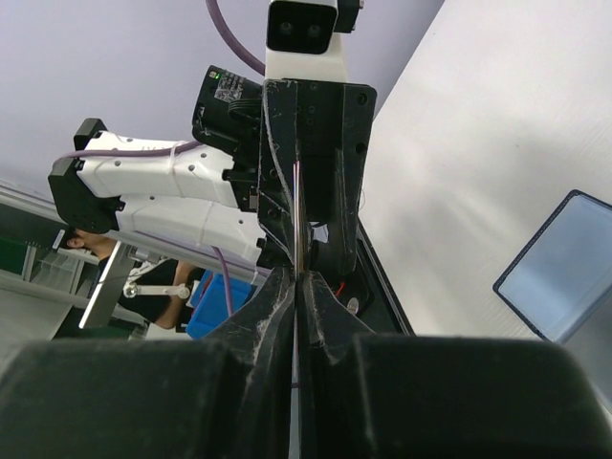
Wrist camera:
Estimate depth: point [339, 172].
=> 23.4 centimeters.
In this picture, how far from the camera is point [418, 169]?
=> 50.2 centimeters.
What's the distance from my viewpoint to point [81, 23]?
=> 62.3 centimeters.
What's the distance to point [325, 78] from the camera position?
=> 25.1 centimeters.
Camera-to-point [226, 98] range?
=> 32.5 centimeters.
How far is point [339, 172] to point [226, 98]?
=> 14.9 centimeters.
